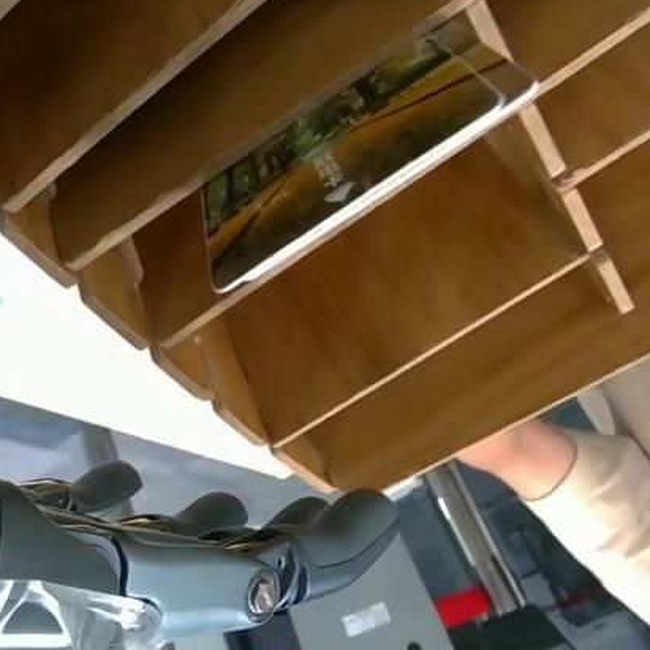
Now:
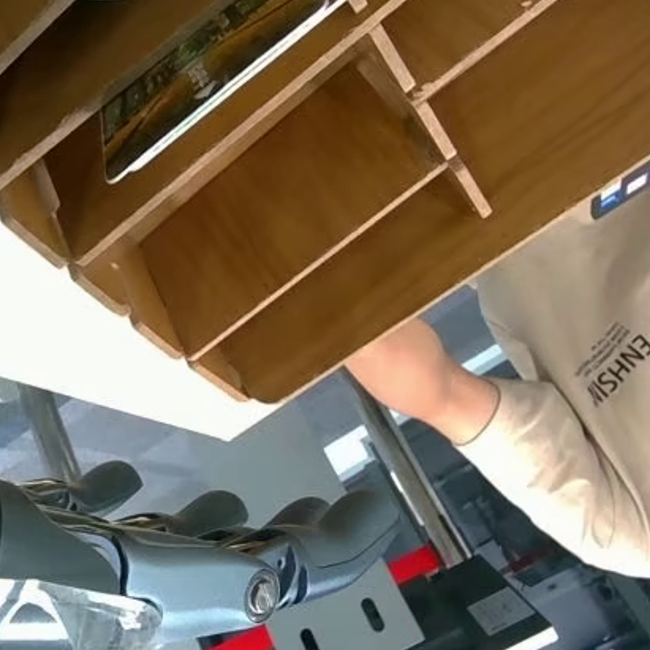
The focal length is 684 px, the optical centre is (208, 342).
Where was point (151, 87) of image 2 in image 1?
[264, 171]
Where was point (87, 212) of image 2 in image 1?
[174, 289]
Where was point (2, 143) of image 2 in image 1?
[89, 220]
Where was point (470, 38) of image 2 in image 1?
[635, 119]
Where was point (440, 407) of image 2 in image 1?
[510, 459]
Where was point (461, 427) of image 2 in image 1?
[532, 482]
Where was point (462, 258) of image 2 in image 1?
[593, 356]
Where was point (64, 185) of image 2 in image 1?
[148, 254]
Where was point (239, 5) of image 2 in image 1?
[374, 81]
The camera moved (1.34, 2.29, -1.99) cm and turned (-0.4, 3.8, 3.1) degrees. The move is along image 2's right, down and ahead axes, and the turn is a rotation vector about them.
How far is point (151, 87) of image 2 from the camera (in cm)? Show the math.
In image 1: (264, 171)
Lens distortion: small
Corrected for the turn = (264, 171) rotated by (0.4, -3.8, -3.1) degrees = (209, 165)
Disparity in y = 165 - 87 = 78 px
Pixels from centre = 165 - 342 = -177 px
Depth = (focal length × move down - pixels from centre × move ahead) / disparity = (684 × 2.29 - (-177) × (-1.99)) / 78 = (1566.36 - 352.23) / 78 = 1214.13 / 78 = 15.6 cm
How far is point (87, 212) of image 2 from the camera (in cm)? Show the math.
In image 1: (174, 289)
Lens distortion: small
Corrected for the turn = (174, 289) rotated by (0.4, -3.8, -3.1) degrees = (125, 287)
Disparity in y = 287 - 212 = 75 px
Pixels from centre = 287 - 342 = -55 px
Depth = (focal length × move down - pixels from centre × move ahead) / disparity = (684 × 2.29 - (-55) × (-1.99)) / 75 = (1566.36 - 109.45) / 75 = 1456.91 / 75 = 19.4 cm
